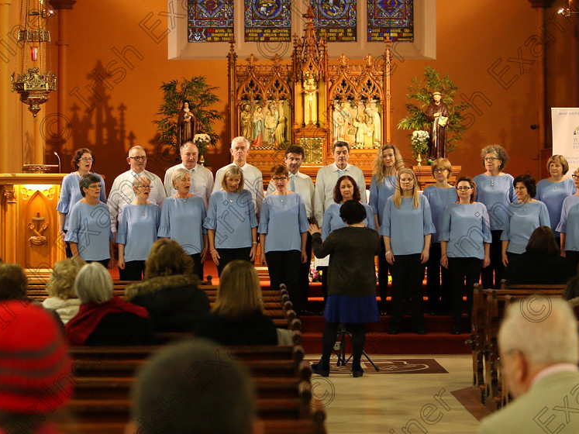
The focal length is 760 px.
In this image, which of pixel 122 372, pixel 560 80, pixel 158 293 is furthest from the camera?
pixel 560 80

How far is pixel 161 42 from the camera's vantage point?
430 inches

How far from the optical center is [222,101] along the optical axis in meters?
10.8

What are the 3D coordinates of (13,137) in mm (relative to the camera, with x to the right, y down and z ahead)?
(-3191, -919, 8832)

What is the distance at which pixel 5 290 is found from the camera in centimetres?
331

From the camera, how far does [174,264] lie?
3624 millimetres

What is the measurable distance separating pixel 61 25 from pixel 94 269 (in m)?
8.39

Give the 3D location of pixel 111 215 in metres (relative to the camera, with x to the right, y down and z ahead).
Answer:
(-1.44, -0.01, 6.14)

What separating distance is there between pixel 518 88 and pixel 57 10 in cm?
668

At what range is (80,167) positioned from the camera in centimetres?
622

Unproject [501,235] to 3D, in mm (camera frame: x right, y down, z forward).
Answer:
(1714, 153, 6091)

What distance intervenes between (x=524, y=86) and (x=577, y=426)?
1018 cm

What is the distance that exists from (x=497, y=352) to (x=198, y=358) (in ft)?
12.1

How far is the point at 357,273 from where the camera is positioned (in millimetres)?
4934

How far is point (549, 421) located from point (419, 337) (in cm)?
450

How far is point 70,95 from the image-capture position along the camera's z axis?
1074 cm

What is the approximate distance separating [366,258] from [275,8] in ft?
22.8

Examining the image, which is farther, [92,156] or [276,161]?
[276,161]

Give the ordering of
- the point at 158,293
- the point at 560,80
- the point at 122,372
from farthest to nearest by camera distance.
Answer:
the point at 560,80 > the point at 158,293 > the point at 122,372

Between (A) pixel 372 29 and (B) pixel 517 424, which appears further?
(A) pixel 372 29

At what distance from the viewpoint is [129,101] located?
35.6 feet

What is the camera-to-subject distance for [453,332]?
6079 mm

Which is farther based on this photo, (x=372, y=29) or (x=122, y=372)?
(x=372, y=29)
